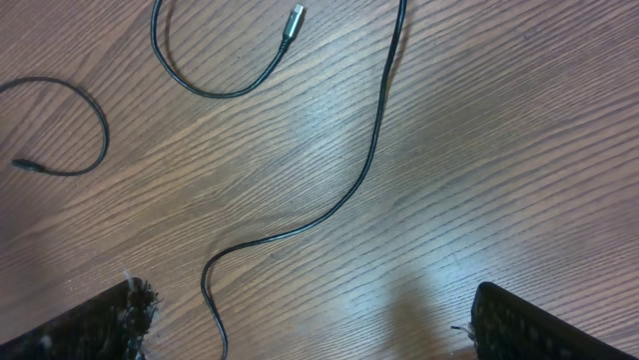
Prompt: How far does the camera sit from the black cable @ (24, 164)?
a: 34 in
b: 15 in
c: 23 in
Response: b

